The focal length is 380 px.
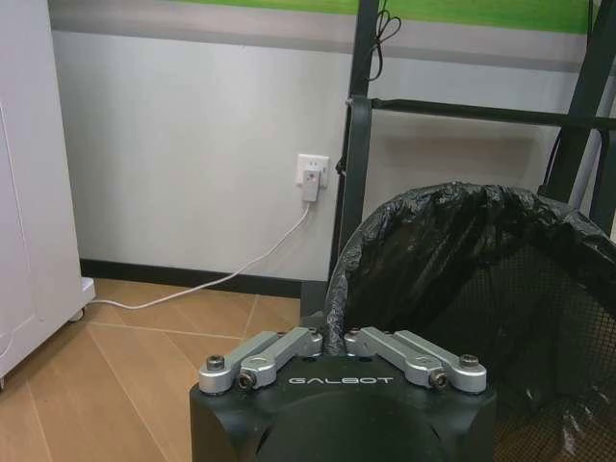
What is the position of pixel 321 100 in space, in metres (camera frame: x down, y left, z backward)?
(-0.355, -0.034, -0.991)

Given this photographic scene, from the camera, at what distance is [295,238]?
44.10 inches

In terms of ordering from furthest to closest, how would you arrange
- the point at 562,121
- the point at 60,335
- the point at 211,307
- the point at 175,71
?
the point at 211,307 → the point at 175,71 → the point at 60,335 → the point at 562,121

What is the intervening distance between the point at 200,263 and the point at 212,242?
0.08m

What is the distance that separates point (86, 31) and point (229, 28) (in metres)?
0.37

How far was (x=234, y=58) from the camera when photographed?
3.172 feet

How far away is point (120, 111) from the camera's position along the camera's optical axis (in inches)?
40.29

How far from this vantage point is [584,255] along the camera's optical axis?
241 millimetres

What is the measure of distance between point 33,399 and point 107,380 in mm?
126

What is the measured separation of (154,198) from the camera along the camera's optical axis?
1.10 m

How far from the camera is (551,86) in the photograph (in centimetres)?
95.2

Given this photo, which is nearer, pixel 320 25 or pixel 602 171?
pixel 602 171

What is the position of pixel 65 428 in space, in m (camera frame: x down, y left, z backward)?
(0.342, 0.430, -0.665)

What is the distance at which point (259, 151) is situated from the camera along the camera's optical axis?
104.3 cm

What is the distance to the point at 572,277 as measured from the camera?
0.817 ft

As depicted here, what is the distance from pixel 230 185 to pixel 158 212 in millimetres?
237

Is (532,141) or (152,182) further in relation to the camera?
(152,182)
